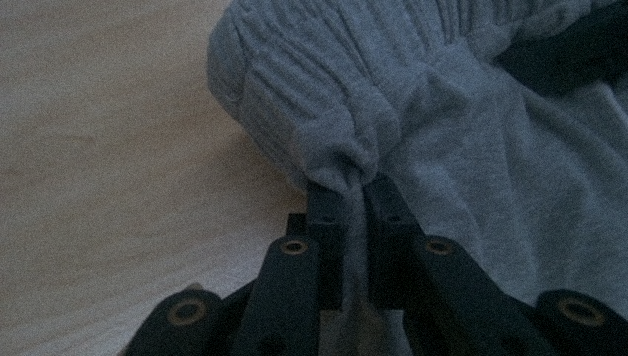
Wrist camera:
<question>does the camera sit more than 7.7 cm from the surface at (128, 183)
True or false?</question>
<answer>true</answer>
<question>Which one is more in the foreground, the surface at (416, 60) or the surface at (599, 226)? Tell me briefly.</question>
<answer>That's the surface at (416, 60).</answer>
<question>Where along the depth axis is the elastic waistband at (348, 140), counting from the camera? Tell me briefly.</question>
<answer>Somewhere near 8.9 cm.</answer>
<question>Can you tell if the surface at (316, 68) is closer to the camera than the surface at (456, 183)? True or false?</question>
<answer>true</answer>
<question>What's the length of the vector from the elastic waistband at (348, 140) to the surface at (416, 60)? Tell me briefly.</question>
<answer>Best guess: 3.5 cm.</answer>
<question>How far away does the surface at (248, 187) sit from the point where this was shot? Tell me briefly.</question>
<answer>Close to 13.9 cm.</answer>
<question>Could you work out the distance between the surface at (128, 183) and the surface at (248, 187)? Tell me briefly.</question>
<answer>Approximately 4.9 cm.</answer>
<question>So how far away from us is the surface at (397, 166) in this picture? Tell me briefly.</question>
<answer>I'd say 10.5 cm.</answer>
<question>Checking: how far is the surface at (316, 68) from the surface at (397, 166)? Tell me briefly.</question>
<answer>Looks like 4.1 cm.</answer>
